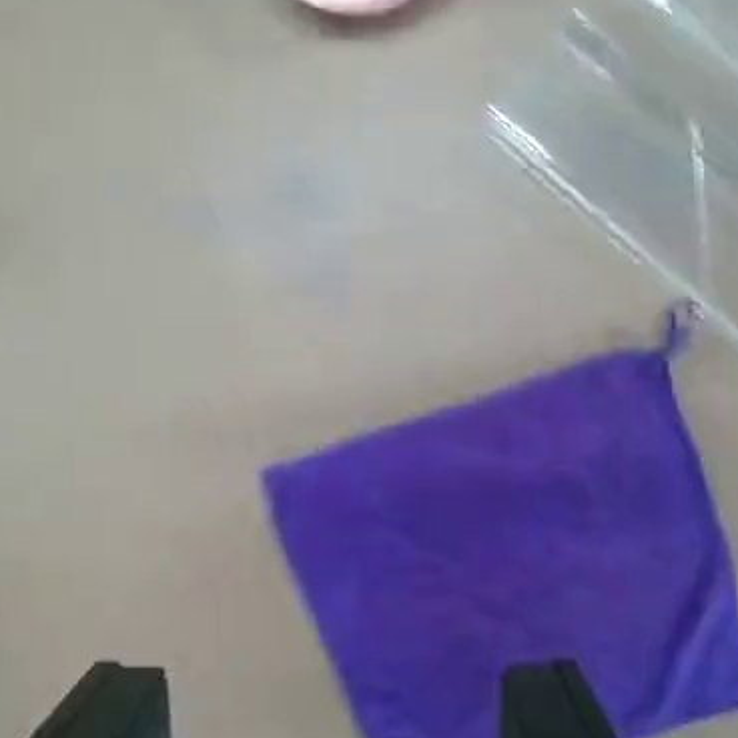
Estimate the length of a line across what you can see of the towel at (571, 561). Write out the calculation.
Physical size ≈ 29.0 cm
Endpoints: (322, 640), (716, 516)
Size in the image = √((716 - 322)² + (640 - 516)²) = 413 px
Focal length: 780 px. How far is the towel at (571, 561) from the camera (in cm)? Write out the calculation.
Distance = focal length · physical size / size in the image = 780 · 29.0 / 413 = 54.8 cm
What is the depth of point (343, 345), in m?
0.52
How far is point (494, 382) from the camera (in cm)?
52.0
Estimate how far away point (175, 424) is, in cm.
53.6
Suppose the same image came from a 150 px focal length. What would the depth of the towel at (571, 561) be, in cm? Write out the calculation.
Distance = focal length · physical size / size in the image = 150 · 29.0 / 413 = 10.5 cm
